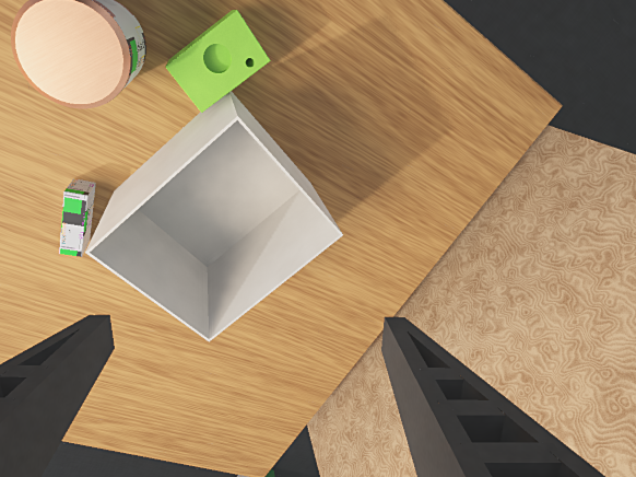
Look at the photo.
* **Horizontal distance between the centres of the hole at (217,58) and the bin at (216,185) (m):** 0.136
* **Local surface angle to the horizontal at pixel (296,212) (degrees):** 90
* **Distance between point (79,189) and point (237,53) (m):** 0.203
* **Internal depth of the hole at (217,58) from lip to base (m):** 0.009
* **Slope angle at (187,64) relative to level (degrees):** 0
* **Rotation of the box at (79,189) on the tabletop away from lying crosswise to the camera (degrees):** 72
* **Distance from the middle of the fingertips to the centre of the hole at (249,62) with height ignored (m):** 0.043
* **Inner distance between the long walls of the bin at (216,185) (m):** 0.133
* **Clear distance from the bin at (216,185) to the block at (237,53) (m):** 0.005
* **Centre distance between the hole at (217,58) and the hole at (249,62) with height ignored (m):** 0.027
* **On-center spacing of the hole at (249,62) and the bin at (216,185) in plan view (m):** 0.137
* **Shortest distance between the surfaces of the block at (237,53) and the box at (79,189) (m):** 0.138
